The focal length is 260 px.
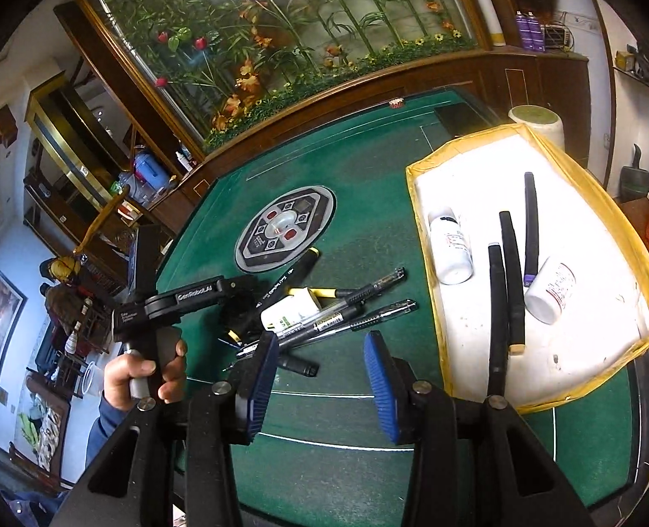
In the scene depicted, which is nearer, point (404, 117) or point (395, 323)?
point (395, 323)

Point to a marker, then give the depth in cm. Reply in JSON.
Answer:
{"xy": [290, 276], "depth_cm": 29.7}

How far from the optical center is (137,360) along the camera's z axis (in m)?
0.182

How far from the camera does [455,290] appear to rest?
0.209 metres

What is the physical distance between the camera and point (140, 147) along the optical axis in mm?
1498

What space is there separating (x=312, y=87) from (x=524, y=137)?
1245 mm

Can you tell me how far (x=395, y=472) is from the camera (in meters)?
0.141

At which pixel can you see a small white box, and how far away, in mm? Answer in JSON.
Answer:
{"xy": [290, 310], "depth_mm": 255}

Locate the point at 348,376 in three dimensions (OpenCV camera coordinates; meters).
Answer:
(0.021, 0.099, 0.213)

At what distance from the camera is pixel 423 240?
0.225 metres

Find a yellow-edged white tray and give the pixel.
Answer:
(577,352)

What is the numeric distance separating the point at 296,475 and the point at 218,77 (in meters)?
1.662

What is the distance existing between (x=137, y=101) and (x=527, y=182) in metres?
1.985

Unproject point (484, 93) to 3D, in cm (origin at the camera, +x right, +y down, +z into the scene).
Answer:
(82.4, -88.3, 93.3)

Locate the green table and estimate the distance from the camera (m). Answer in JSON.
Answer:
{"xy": [366, 188], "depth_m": 0.379}

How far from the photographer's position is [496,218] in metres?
0.226

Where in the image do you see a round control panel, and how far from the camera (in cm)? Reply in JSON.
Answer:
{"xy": [285, 230], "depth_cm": 40.4}

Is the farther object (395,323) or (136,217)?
(136,217)

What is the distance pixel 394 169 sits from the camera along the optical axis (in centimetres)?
37.7

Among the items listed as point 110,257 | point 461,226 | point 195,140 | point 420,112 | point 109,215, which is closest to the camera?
point 461,226

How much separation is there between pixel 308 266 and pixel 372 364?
0.218 meters

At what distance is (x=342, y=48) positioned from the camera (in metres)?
0.981
